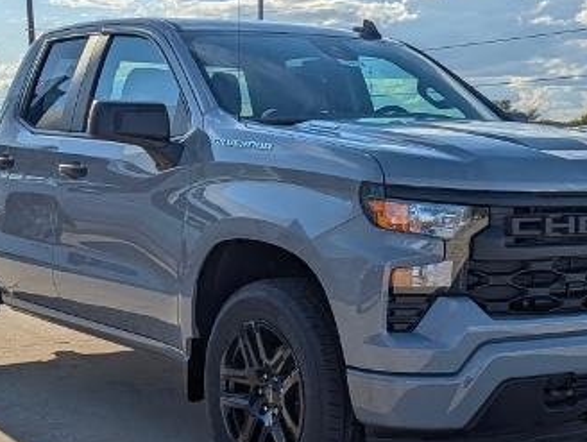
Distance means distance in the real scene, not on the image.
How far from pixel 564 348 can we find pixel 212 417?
1521 mm

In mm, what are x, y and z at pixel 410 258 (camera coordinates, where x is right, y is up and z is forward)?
(388, -124, 3951)

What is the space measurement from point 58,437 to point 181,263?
4.15 ft

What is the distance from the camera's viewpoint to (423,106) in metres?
5.64

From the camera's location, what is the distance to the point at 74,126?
588 centimetres

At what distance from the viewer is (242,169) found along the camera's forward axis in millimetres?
4648

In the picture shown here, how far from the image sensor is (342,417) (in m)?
4.19

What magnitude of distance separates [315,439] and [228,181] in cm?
109

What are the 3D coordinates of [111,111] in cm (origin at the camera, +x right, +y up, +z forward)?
(-73, 44, 485)

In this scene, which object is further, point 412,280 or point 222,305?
point 222,305

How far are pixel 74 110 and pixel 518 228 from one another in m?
2.72

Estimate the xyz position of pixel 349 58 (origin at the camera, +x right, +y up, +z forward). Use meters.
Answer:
(0.27, 0.79, 5.78)

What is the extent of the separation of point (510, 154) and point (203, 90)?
1494 millimetres

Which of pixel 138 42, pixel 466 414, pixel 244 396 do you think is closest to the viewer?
pixel 466 414

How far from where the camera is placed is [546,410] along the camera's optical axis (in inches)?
158

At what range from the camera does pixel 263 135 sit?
15.2ft

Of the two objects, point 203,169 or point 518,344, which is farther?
point 203,169

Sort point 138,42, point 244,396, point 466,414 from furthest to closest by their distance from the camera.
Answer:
point 138,42, point 244,396, point 466,414

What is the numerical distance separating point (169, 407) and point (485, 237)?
2.70 m

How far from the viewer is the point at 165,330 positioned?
5.08 metres

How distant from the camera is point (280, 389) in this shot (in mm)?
4455

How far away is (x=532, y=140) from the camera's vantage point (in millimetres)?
4453
